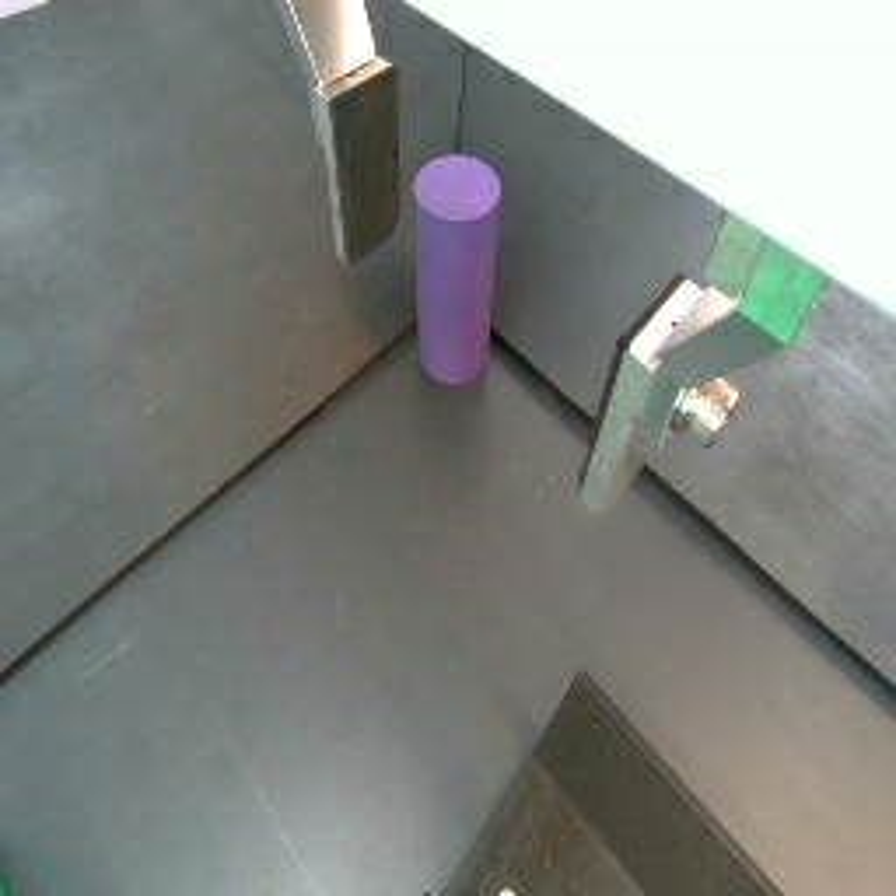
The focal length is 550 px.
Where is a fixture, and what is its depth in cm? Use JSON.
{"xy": [645, 824], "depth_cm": 23.4}
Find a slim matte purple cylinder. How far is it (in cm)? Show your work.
Location: (456, 271)
Edge pixels: (418, 271), (491, 271)
Span in pixels = 491 - 418 = 73 px
True span ~ 4.4 cm
Distance from the camera = focal length * true span / span in pixels = 550 * 4.4 / 73 = 33.2 cm
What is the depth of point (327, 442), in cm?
35.6
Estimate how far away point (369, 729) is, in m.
0.274
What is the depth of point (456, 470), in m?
0.347
